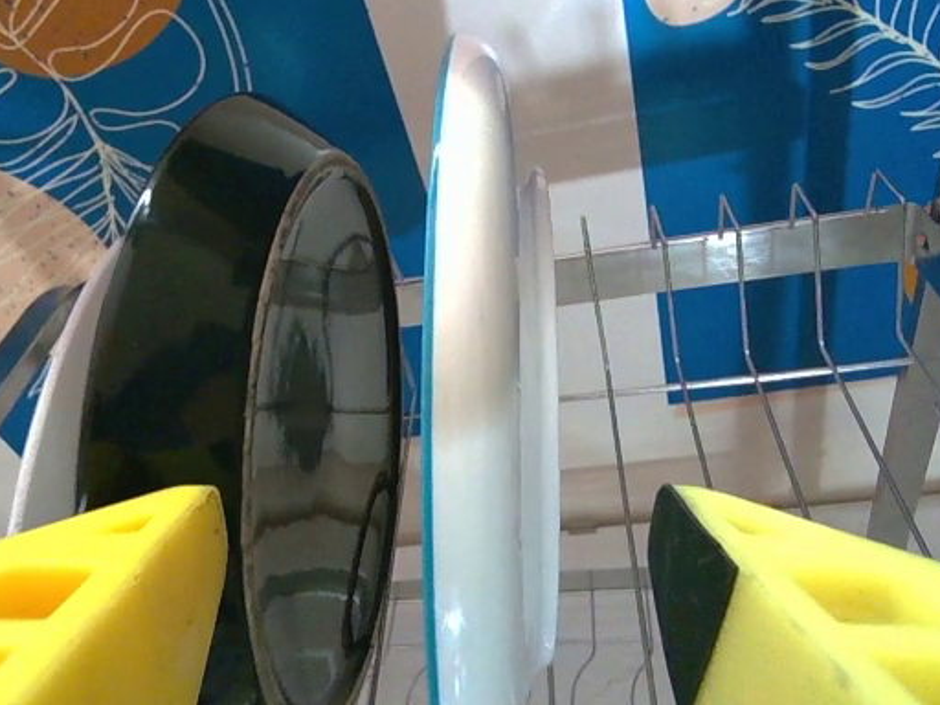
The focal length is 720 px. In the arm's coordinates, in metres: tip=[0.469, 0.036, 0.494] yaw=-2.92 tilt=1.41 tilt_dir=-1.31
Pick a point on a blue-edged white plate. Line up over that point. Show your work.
Blue-edged white plate: pixel (470, 377)
Where the gripper would land: (480, 615)
Gap right in the image ≈ 0.005 m
Gap up in the image ≈ 0.026 m
Image right, in the arm's axes = (cos(yaw), sin(yaw)) = (cos(-2.92), sin(-2.92)) = (-0.976, -0.220)
Image up, in the arm's axes = (-sin(yaw), cos(yaw)) = (0.220, -0.976)
Move = gap right × image right + gap up × image up = 0.005 × (-0.976, -0.220) + 0.026 × (0.220, -0.976) = (0.001, -0.026) m
Goal = tip + move = (0.469, 0.036) + (0.001, -0.026) = (0.470, 0.010) m
Distance to move = √(0.001² + (-0.026)²) = 0.026 m
Already lined up (within 0.02 m)? 0.026 ≥ 0.02, so no
